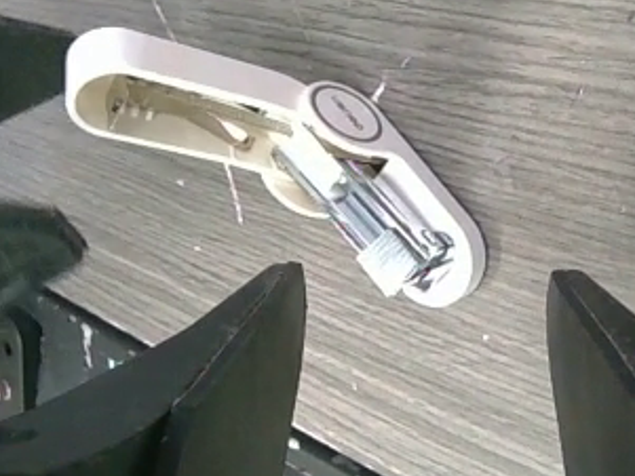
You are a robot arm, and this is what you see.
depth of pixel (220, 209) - 0.279 m
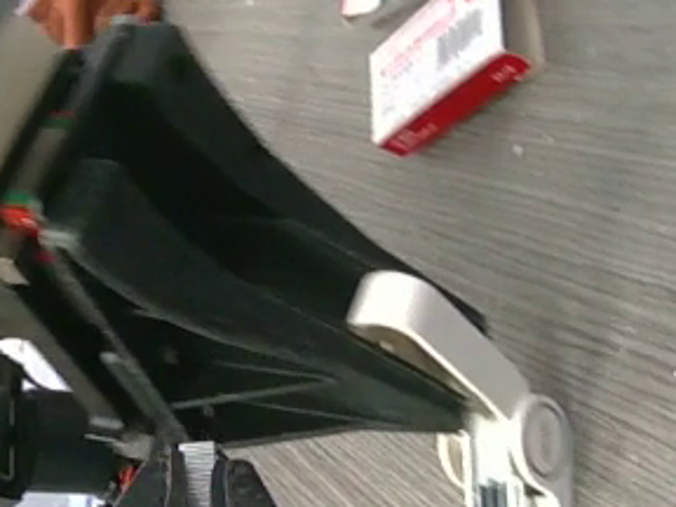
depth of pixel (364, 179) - 0.373 m
